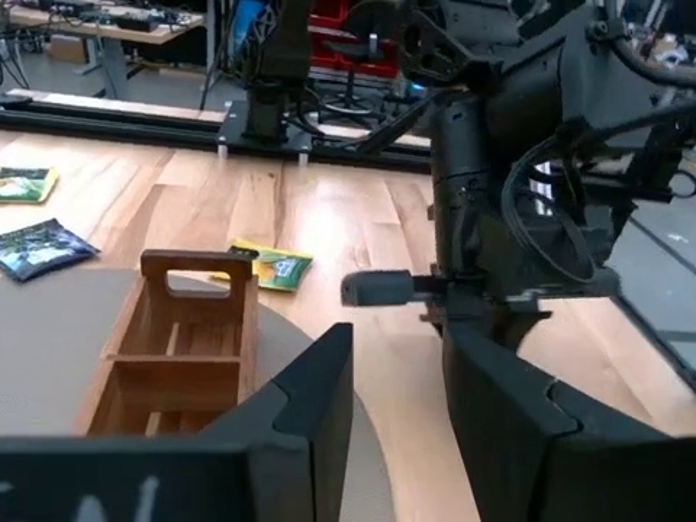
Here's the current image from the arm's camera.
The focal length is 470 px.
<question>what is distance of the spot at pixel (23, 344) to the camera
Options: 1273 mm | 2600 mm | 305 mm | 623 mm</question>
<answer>305 mm</answer>
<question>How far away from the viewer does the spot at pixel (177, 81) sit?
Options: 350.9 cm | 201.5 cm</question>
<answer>350.9 cm</answer>
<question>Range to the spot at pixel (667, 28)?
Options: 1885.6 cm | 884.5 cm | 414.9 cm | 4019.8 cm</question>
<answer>414.9 cm</answer>
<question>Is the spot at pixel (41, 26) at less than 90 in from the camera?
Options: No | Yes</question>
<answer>Yes</answer>
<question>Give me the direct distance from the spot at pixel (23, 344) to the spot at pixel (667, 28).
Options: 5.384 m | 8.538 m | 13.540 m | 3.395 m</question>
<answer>5.384 m</answer>
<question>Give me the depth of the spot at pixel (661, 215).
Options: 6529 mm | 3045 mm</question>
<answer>3045 mm</answer>
